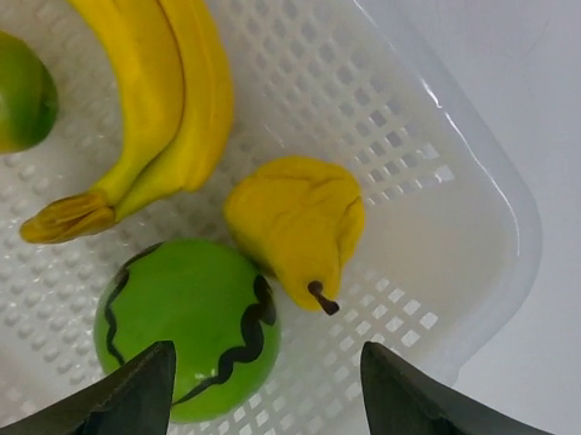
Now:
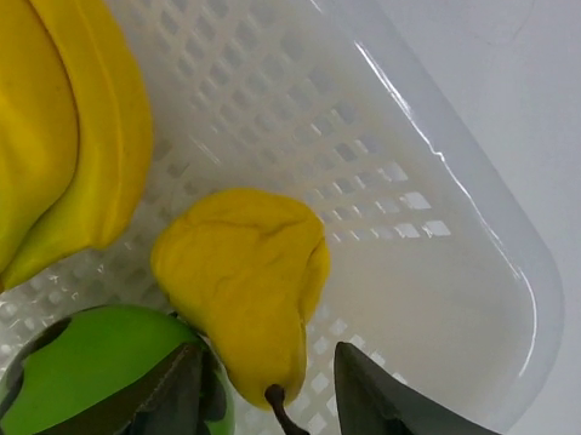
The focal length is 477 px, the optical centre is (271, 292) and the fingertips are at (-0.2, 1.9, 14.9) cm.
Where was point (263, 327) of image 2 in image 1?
[308, 245]
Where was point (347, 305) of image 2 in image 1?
[377, 256]
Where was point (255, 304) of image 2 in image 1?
[304, 230]
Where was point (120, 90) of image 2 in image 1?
[215, 72]
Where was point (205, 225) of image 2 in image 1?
[268, 178]
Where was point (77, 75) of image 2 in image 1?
[187, 59]
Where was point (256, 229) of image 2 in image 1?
[307, 181]
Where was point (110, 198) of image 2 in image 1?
[202, 150]
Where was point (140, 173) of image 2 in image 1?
[222, 138]
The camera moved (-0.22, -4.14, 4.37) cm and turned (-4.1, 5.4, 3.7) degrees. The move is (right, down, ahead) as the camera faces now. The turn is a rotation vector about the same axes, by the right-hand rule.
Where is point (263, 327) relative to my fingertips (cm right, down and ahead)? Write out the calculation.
In image 1: (308, 245)
Lens distortion: small
Without the rotation = (308, 245) rotated by (4.1, -5.4, -3.7) degrees = (259, 210)
Parallax in y = 210 - 327 = -117 px
Pixels from centre = 210 - 292 = -82 px
Depth = (focal length * move down - pixels from centre * move ahead) / parallax = (477 * (-4.14) - (-82) * 4.37) / (-117) = (-1974.78 - (-358.34)) / (-117) = -1616.44 / (-117) = 13.8 cm
Right of the camera = (x - centre x) * depth / focal length = (263 - 271) * 13.8 / 477 = -0.2 cm
Down from the camera = (y - centre y) * depth / focal length = (327 - 292) * 13.8 / 477 = 1.0 cm
Offset = (right, down, depth) - fingertips = (-0.2, 1.0, 13.8) - (-0.2, 1.9, 14.9) = (0.0, -0.9, -1.1) cm
Would the fingertips close on that exact spot? maybe
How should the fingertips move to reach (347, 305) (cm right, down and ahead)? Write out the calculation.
In image 1: (377, 256)
Lens distortion: small
Without the rotation = (377, 256) rotated by (4.1, -5.4, -3.7) degrees = (328, 217)
Parallax in y = 217 - 305 = -88 px
Pixels from centre = 217 - 292 = -75 px
Depth = (focal length * move down - pixels from centre * move ahead) / parallax = (477 * (-4.14) - (-75) * 4.37) / (-88) = (-1974.78 - (-327.75)) / (-88) = -1647.03 / (-88) = 18.7 cm
Right of the camera = (x - centre x) * depth / focal length = (347 - 271) * 18.7 / 477 = 3.0 cm
Down from the camera = (y - centre y) * depth / focal length = (305 - 292) * 18.7 / 477 = 0.5 cm
Offset = (right, down, depth) - fingertips = (3.0, 0.5, 18.7) - (-0.2, 1.9, 14.9) = (3.2, -1.4, 3.8) cm
Would the fingertips close on that exact spot? no
